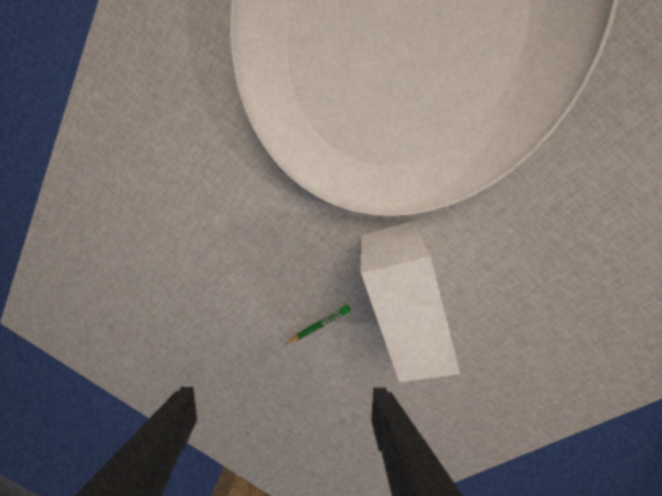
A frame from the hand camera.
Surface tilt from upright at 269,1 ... 69 degrees
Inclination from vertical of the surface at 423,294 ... 90 degrees
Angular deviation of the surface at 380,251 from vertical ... 0 degrees
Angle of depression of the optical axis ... 65 degrees
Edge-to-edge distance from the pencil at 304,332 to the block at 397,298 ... 1.3 in
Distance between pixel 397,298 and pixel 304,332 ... 5.6 in
